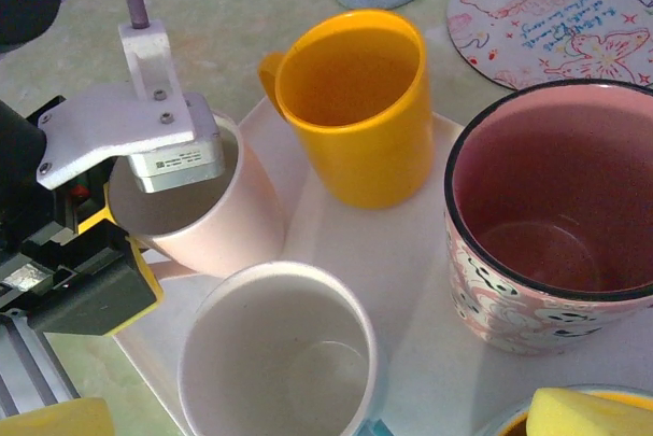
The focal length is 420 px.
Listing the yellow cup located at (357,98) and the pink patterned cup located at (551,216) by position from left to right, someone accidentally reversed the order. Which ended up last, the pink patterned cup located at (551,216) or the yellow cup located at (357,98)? the yellow cup
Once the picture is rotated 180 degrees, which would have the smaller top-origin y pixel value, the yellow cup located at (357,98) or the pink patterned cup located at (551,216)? the pink patterned cup
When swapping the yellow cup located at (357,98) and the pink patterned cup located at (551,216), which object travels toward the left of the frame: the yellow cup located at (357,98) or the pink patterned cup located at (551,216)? the pink patterned cup
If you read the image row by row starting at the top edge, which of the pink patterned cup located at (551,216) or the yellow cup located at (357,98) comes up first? the yellow cup
